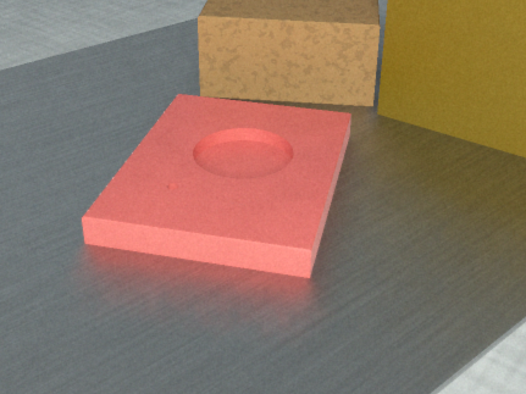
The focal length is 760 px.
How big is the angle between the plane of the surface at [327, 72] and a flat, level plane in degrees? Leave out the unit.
90
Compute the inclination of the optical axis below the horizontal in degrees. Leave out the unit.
33
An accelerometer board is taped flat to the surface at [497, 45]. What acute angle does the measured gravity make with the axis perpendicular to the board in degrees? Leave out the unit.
90
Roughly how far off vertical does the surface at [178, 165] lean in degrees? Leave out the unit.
90
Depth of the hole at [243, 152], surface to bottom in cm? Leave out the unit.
0.6
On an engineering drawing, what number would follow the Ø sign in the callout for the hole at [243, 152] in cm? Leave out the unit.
4.3
